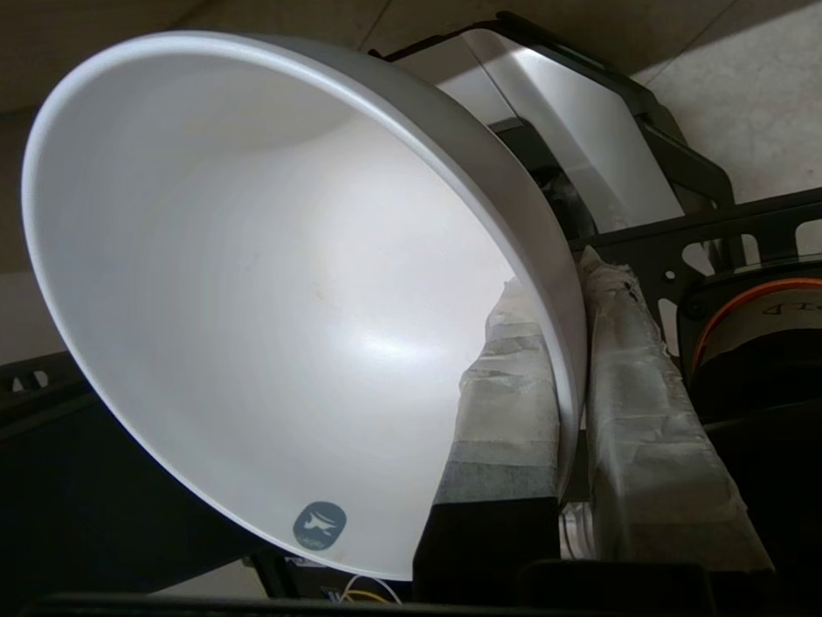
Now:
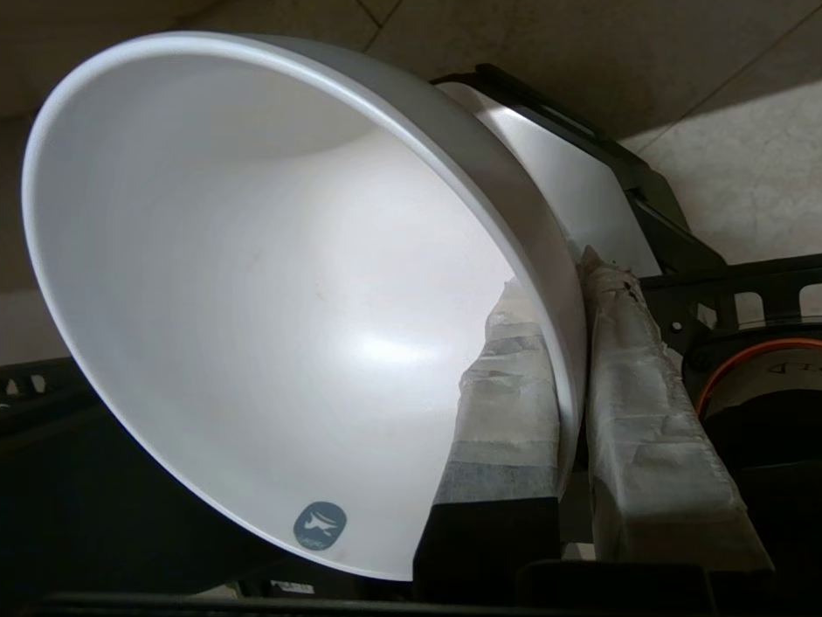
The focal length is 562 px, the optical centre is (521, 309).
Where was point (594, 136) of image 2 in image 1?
[604, 69]
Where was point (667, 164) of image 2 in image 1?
[670, 97]
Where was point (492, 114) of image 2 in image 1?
[513, 54]
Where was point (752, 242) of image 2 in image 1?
[750, 164]
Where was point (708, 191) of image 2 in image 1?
[708, 120]
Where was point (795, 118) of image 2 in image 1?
[784, 44]
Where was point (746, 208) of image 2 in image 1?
[743, 132]
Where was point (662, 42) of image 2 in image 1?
out of view
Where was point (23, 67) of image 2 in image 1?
[79, 50]
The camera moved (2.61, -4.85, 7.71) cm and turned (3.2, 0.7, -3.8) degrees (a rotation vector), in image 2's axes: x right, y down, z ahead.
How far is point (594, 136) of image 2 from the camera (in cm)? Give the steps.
Match in image 1: (604, 69)
Lens distortion: small
With the camera's turn undone = (604, 69) rotated by (-3.2, -0.7, 3.8) degrees = (610, 111)
Disparity in y = 111 - 136 = -25 px
Pixels from centre = 111 - 309 = -198 px
Depth = (focal length × move down - pixels from centre × move ahead) / disparity = (562 × (-4.85) - (-198) × 7.71) / (-25) = (-2725.7 - (-1526.58)) / (-25) = -1199.12 / (-25) = 48.0 cm
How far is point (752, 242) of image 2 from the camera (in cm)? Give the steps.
Match in image 1: (750, 164)
Lens distortion: small
With the camera's turn undone = (750, 164) rotated by (-3.2, -0.7, 3.8) degrees = (747, 213)
Disparity in y = 213 - 242 = -29 px
Pixels from centre = 213 - 309 = -96 px
Depth = (focal length × move down - pixels from centre × move ahead) / disparity = (562 × (-4.85) - (-96) × 7.71) / (-29) = (-2725.7 - (-740.16)) / (-29) = -1985.54 / (-29) = 68.5 cm
